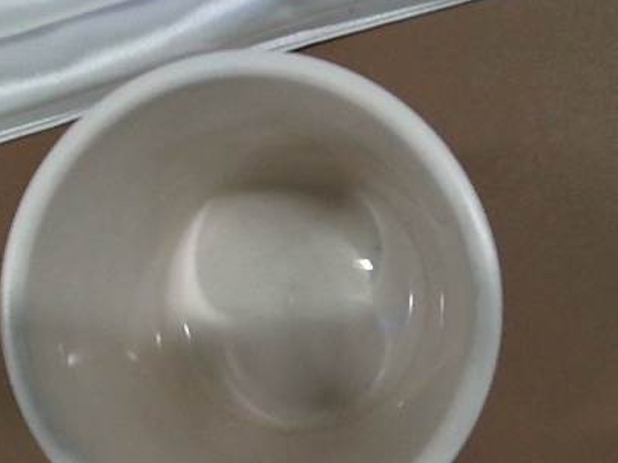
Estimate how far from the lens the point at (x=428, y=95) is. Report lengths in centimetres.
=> The depth is 21.2 centimetres.
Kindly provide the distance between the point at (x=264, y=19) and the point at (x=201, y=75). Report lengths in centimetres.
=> Around 10.7 centimetres, point to point.
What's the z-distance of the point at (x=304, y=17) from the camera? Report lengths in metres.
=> Its depth is about 0.209 metres.
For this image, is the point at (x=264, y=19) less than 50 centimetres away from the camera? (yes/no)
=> Yes
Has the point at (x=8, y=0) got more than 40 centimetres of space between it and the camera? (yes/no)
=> No
